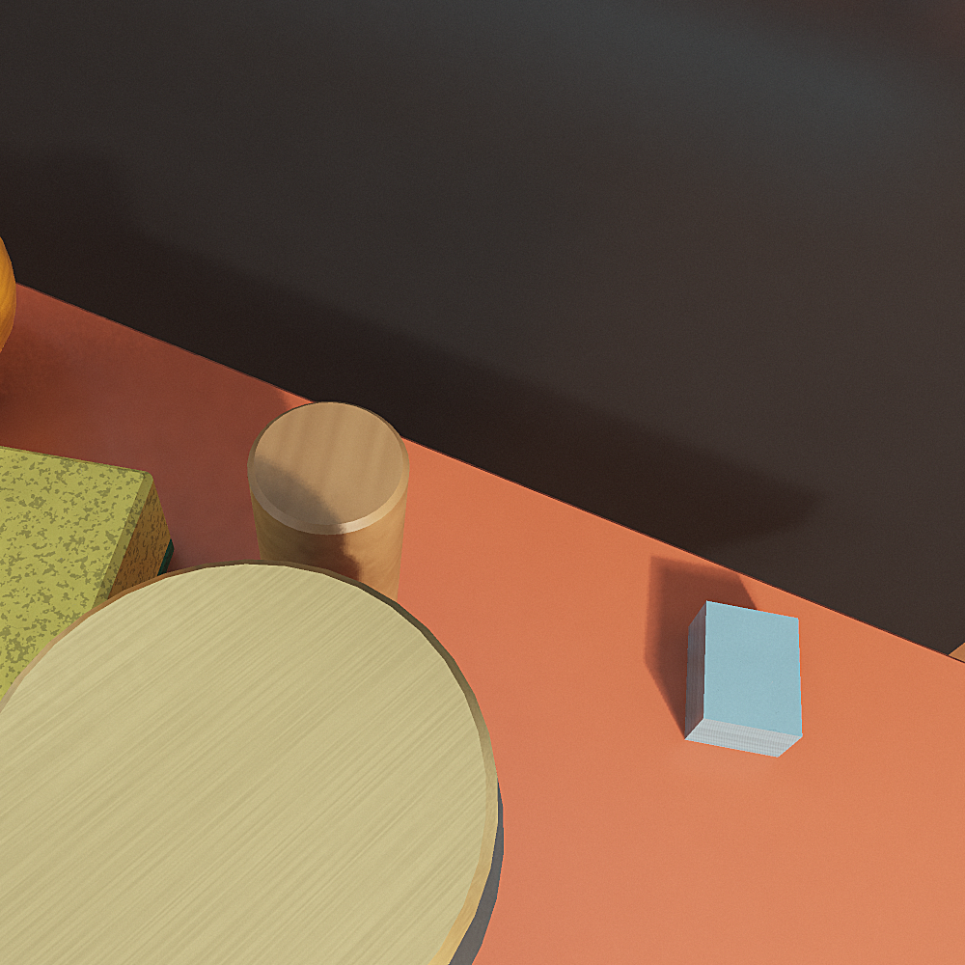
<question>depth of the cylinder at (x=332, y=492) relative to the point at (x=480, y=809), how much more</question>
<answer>About 6.0 cm.</answer>
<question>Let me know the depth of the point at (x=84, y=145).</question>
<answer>About 54.3 cm.</answer>
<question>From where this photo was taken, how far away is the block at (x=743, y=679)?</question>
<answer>About 26.6 cm.</answer>
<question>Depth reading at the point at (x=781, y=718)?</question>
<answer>About 26.1 cm.</answer>
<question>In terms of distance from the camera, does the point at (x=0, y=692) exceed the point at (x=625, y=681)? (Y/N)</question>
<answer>N.</answer>
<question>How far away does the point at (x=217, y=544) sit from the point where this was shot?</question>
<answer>About 28.9 cm.</answer>
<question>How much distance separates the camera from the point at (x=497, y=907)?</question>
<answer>About 24.4 cm.</answer>
